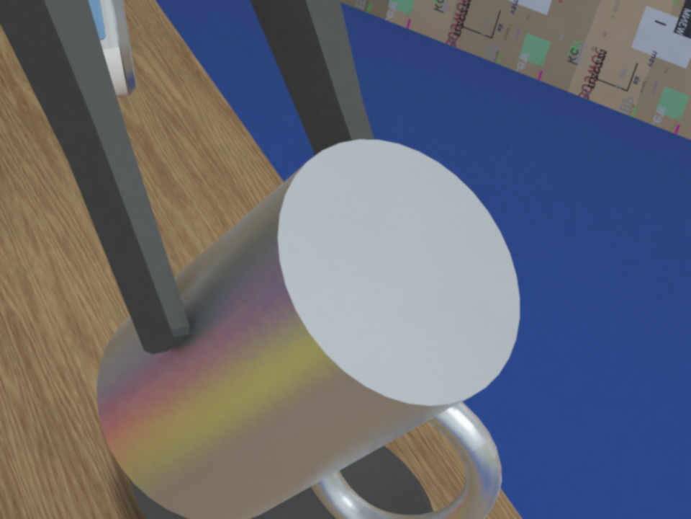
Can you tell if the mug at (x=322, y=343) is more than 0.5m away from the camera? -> nope
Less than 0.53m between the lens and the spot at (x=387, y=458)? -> nope
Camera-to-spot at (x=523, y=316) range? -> approximately 2.810m
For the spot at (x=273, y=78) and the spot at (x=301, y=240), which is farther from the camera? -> the spot at (x=273, y=78)
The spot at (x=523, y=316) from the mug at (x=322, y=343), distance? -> approximately 2.434m
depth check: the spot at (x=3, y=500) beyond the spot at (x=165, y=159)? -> nope
